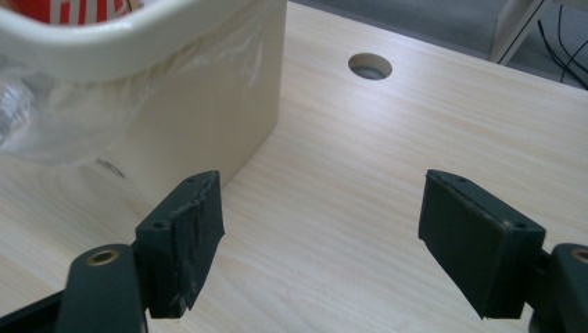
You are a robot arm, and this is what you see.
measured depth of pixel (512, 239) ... 6.3 centimeters
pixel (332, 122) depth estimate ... 28.5 centimeters
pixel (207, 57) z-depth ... 14.3 centimeters
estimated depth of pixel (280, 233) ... 21.9 centimeters
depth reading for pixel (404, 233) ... 22.3 centimeters
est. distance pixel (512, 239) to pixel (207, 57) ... 13.6 centimeters
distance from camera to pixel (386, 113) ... 29.7 centimeters
